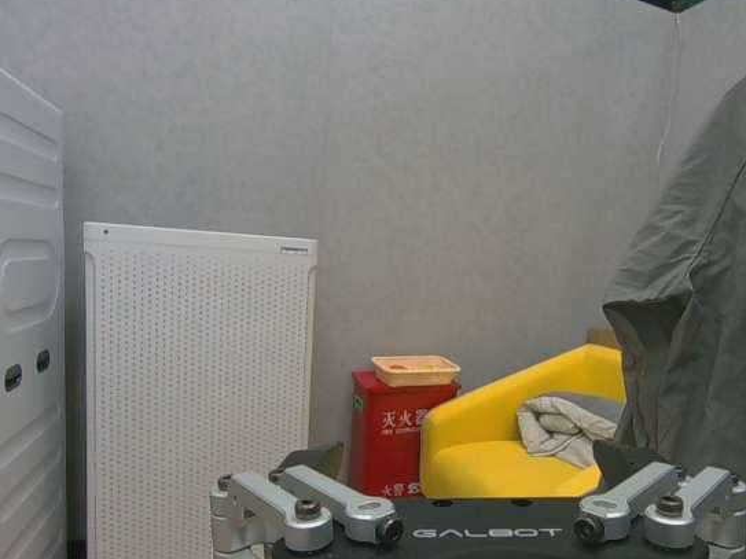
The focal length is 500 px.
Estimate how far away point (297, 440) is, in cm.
138.0
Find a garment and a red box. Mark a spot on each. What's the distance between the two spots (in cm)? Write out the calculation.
Garment: pixel (559, 426), depth ≈ 159.5 cm
Red box: pixel (389, 412), depth ≈ 162.6 cm
Offset across the image ≈ 55.0 cm
Depth offset = 162.6 - 159.5 = 3.1 cm
Straight-line distance = sqrt(offset across the image^2 + depth offset^2) = sqrt(55.0^2 + 3.1^2) = 55.1 cm
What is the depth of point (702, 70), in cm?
187.8
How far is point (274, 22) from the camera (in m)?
1.474
